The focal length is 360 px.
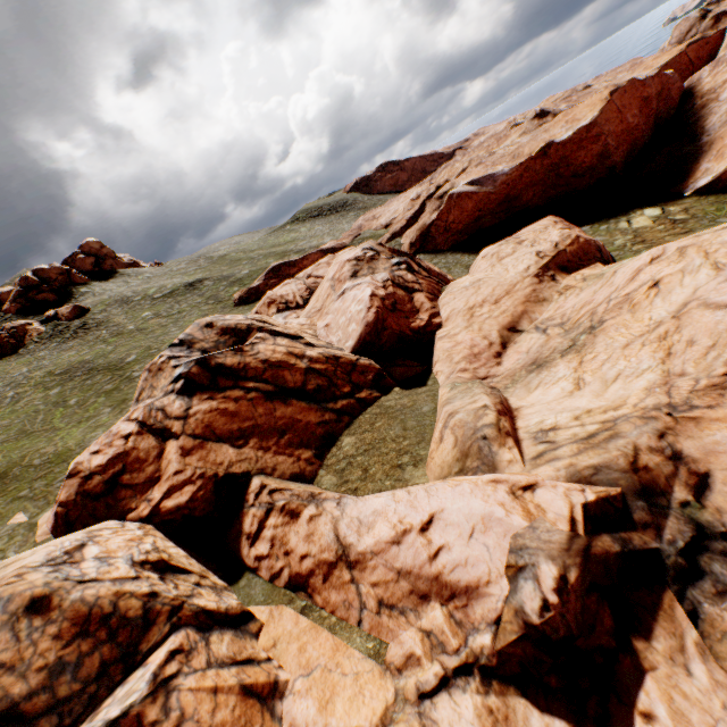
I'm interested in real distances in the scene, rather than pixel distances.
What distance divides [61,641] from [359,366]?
16.4m

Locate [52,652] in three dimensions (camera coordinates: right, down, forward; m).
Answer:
(-7.65, 7.12, 8.95)

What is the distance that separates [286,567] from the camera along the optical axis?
13.7 m

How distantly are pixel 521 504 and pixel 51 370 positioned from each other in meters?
47.4

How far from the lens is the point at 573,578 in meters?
9.05

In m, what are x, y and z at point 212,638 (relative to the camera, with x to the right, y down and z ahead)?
(-4.41, 8.06, 10.64)

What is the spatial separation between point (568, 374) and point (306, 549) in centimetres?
1319

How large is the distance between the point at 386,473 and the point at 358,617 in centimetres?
587

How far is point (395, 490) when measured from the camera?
1445 centimetres

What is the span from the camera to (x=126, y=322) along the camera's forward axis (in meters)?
47.1

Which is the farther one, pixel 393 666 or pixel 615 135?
pixel 615 135

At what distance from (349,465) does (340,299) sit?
47.6 ft

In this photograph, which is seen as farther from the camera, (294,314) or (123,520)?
(294,314)

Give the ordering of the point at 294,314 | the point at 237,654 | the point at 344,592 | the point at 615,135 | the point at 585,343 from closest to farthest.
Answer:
the point at 237,654, the point at 344,592, the point at 585,343, the point at 294,314, the point at 615,135

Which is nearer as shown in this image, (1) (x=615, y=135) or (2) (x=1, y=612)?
(2) (x=1, y=612)

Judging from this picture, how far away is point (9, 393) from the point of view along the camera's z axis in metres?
36.4

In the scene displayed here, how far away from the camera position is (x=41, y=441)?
26.6 meters

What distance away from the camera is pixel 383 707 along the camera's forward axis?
9523 mm

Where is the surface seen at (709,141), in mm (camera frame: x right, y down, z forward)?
(33602, -21574, 35312)

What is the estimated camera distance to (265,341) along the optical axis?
21.8m

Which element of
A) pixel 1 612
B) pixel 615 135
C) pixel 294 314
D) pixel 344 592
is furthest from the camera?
pixel 615 135

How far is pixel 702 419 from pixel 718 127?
142ft

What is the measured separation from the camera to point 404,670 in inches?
396
